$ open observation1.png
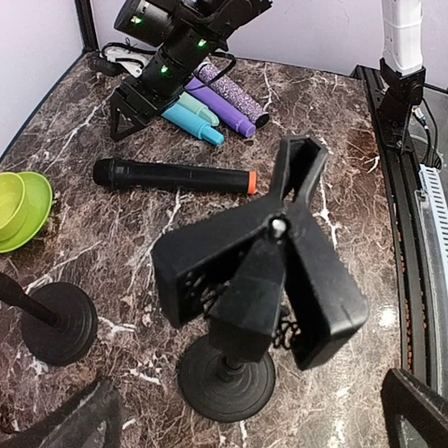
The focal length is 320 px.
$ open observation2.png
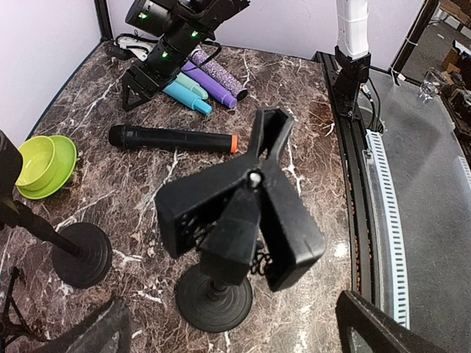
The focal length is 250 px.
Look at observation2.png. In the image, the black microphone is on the left.
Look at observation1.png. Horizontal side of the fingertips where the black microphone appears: left
